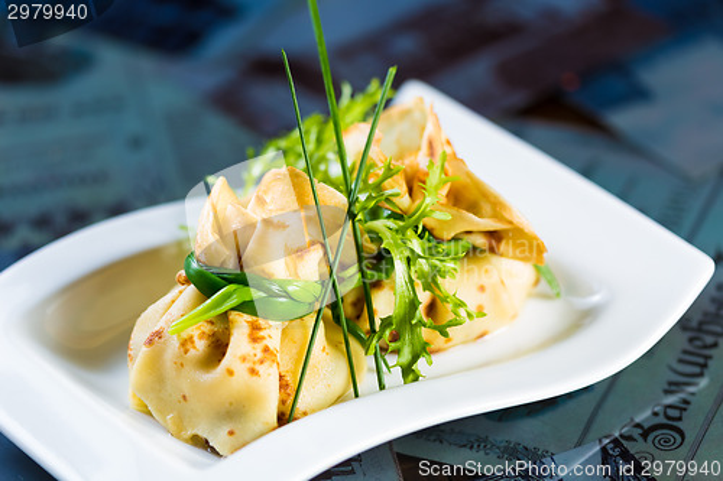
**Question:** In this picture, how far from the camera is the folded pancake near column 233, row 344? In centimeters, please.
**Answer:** 40.7cm.

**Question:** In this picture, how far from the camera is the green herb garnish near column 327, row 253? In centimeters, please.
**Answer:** 42.2cm.

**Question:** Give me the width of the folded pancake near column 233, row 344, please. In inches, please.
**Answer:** 2.6in.

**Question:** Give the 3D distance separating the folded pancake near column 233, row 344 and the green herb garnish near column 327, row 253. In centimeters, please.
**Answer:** 4.2cm.

